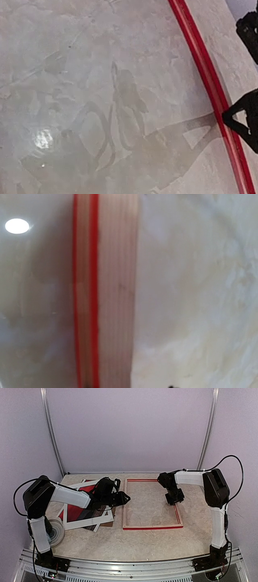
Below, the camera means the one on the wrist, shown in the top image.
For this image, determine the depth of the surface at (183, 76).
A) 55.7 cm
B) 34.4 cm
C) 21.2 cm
B
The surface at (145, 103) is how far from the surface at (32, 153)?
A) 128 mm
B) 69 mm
A
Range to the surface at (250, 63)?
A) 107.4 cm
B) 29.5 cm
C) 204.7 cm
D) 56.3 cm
D
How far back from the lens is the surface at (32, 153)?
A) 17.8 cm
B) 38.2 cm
A
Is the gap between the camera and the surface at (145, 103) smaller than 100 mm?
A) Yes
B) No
B
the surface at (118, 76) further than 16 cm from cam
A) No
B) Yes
B
